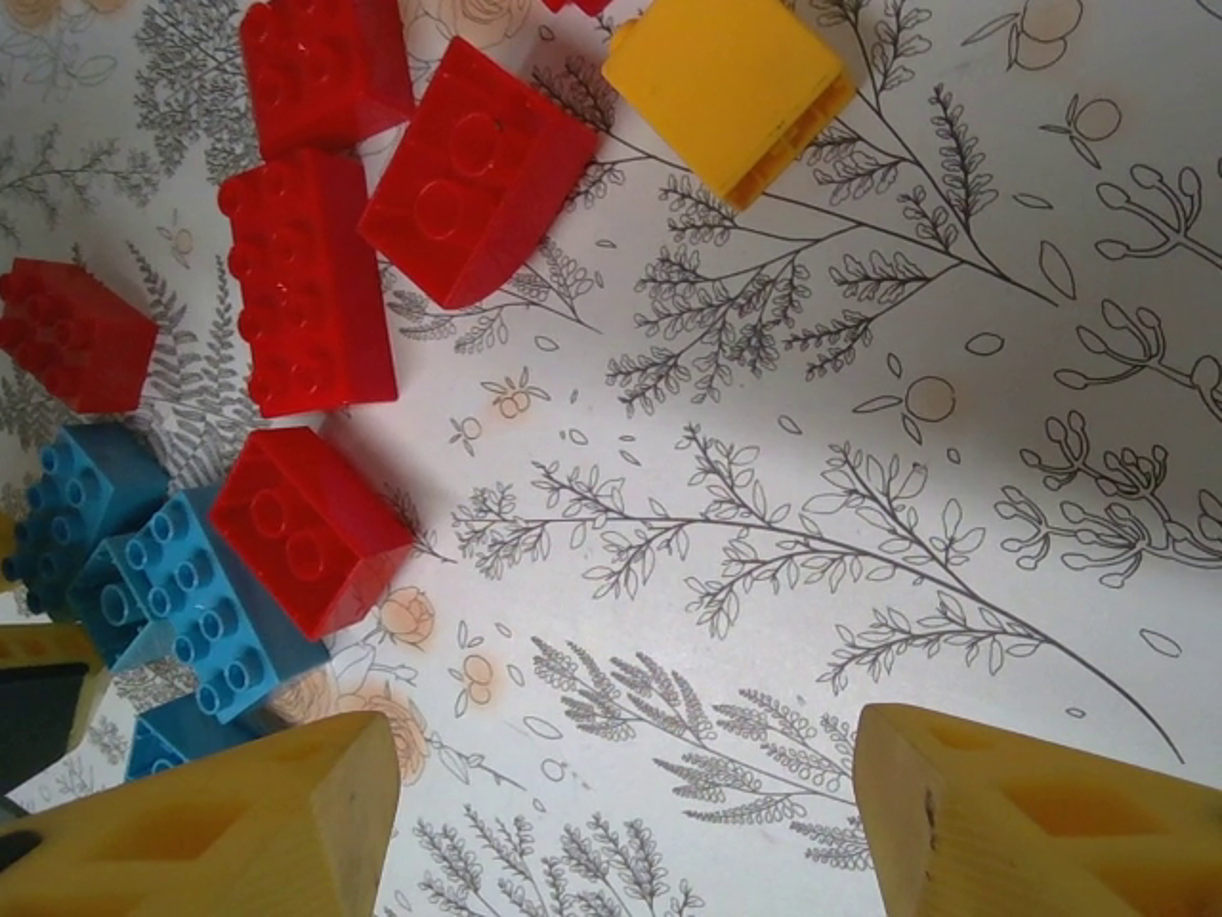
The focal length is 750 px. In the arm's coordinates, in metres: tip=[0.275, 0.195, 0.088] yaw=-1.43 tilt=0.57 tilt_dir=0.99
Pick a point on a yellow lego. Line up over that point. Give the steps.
Yellow lego: pixel (730, 86)
Where the gripper would land: (774, 597)
Error right in the image ≈ -0.004 m
Error up in the image ≈ 0.101 m
Image right, in the arm's axes = (cos(yaw), sin(yaw)) = (cos(-1.43), sin(-1.43)) = (0.140, -0.990)
Image up, in the arm's axes = (-sin(yaw), cos(yaw)) = (0.990, 0.140)
Move = error right * image right + error up * image up = -0.004 * (0.140, -0.990) + 0.101 * (0.990, 0.140) = (0.099, 0.018) m
New position = tip + move = (0.275, 0.195) + (0.099, 0.018) = (0.374, 0.213) m
Length of the move = sqrt(0.099^2 + 0.018^2) = 0.101 m
Lined up before moving (within 0.02 m)? 0.101 >= 0.02, so no
